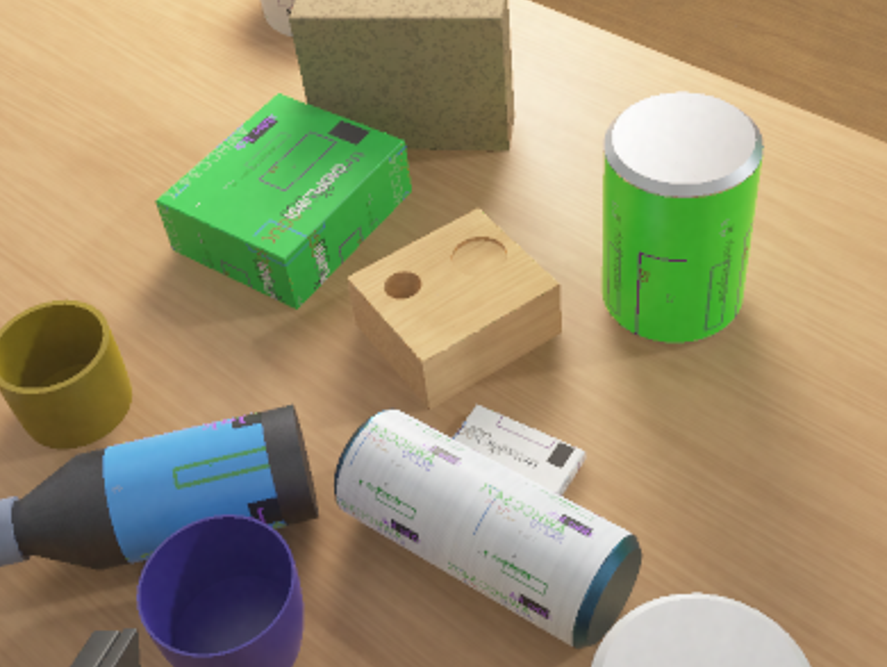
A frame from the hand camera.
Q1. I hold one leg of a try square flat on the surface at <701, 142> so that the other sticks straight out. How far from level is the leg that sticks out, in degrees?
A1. 90

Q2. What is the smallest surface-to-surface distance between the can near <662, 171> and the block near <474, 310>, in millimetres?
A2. 27

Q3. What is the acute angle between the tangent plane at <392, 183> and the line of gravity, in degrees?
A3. 0

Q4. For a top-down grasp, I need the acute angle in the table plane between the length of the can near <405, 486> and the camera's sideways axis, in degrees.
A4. 36

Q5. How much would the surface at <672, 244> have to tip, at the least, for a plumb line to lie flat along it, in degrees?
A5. 0

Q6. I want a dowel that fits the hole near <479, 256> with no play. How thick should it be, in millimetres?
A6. 29

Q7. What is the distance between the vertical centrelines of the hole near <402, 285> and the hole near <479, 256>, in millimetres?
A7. 43

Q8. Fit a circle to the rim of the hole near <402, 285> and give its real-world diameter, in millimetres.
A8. 20

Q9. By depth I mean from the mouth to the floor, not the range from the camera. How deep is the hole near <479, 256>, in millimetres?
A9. 3

